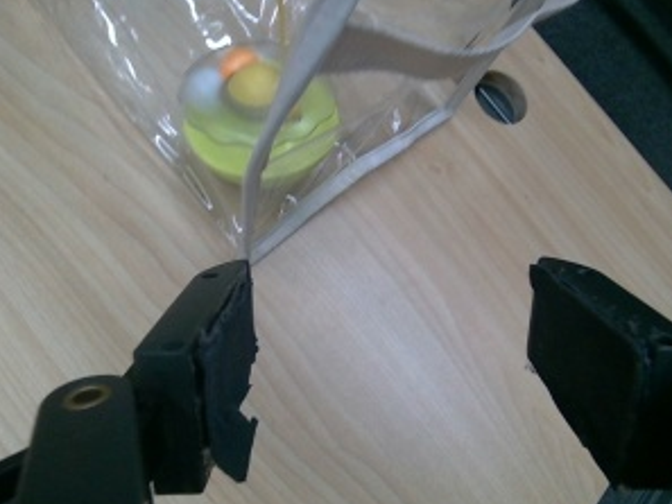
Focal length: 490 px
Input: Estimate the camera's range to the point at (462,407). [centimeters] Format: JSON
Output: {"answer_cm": 30.5}
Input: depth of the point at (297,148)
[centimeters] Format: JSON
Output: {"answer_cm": 30.8}
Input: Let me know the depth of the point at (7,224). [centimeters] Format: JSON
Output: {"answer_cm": 26.0}
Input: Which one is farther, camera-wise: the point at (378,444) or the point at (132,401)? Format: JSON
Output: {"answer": "point at (378,444)"}
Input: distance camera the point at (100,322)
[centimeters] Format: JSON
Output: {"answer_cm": 26.0}
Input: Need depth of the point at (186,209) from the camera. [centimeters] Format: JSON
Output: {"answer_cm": 29.0}
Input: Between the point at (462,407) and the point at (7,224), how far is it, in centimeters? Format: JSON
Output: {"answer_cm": 27.8}
